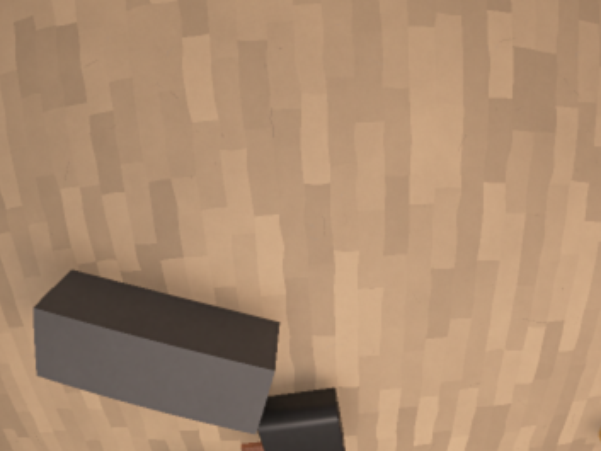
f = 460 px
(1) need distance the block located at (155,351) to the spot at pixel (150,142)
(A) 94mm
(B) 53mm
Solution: (A) 94mm
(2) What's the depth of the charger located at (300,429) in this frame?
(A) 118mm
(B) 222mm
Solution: (B) 222mm
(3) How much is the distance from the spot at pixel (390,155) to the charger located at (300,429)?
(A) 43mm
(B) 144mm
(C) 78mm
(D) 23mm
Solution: (B) 144mm
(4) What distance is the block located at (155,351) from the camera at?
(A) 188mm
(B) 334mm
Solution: (A) 188mm
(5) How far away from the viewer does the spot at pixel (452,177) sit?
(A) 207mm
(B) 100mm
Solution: (A) 207mm
